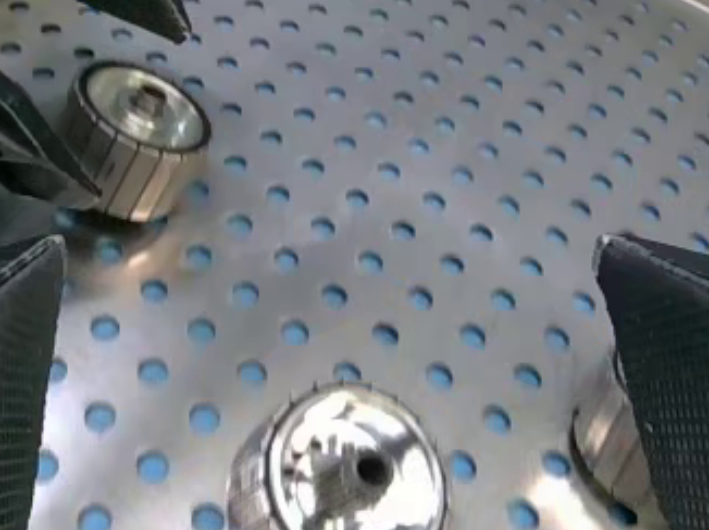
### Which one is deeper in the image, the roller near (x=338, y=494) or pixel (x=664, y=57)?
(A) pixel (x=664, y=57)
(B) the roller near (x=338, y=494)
A

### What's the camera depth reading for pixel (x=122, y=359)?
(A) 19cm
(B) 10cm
A

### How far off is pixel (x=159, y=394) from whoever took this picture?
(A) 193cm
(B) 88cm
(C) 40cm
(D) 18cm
D

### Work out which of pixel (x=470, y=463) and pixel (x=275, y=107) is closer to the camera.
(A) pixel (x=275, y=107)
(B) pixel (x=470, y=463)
B

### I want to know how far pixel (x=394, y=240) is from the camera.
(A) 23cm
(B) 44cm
A

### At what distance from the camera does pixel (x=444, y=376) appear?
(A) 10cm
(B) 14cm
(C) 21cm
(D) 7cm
C

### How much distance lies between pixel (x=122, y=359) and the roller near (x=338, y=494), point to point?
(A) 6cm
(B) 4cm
A

